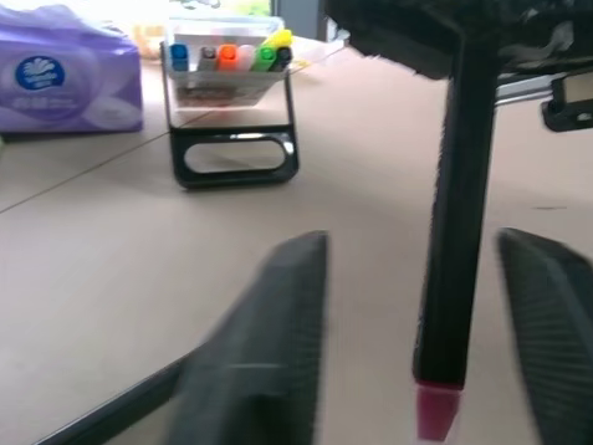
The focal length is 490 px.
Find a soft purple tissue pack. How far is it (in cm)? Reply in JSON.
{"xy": [51, 70], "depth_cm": 30.5}
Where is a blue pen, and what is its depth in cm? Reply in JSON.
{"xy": [178, 51], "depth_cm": 27.7}
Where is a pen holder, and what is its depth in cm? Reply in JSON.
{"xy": [203, 93], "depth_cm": 30.7}
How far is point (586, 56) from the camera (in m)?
0.113
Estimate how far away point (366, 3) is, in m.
0.107
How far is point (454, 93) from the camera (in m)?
0.103
